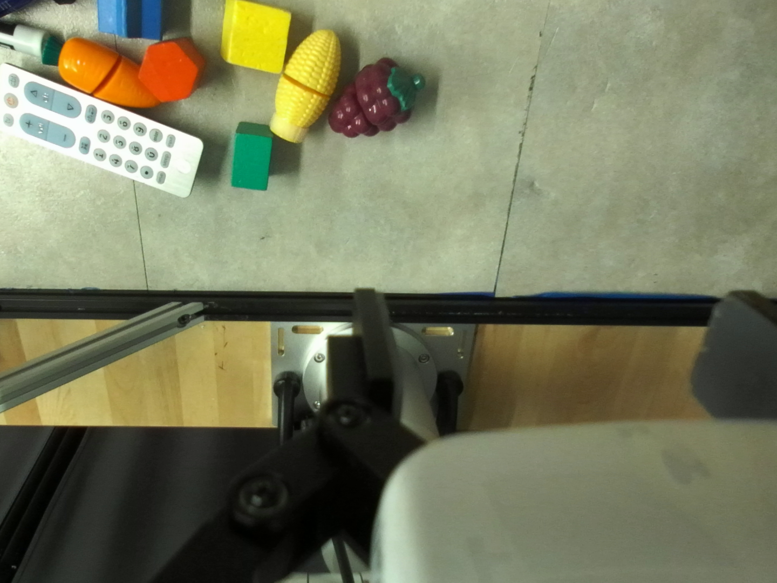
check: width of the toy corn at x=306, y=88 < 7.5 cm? Yes
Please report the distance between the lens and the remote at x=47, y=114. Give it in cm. 41.7
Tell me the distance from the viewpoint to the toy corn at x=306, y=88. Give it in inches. 15.4
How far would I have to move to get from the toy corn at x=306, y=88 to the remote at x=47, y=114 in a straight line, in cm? 18.9
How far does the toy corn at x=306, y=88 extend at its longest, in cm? 7.8
